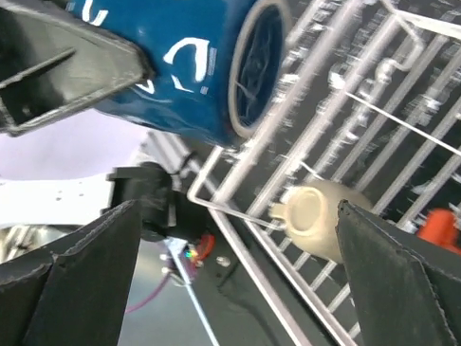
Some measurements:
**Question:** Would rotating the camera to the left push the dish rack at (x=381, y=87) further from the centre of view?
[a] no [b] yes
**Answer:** [b]

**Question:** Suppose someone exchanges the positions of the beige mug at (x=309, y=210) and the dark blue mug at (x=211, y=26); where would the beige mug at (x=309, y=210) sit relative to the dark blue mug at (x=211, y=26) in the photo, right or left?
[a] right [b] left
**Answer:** [b]

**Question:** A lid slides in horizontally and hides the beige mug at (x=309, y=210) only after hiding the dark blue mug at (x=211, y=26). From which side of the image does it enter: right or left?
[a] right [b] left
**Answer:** [b]

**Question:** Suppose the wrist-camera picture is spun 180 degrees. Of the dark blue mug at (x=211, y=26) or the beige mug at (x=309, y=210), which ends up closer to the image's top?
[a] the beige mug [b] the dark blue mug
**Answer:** [a]

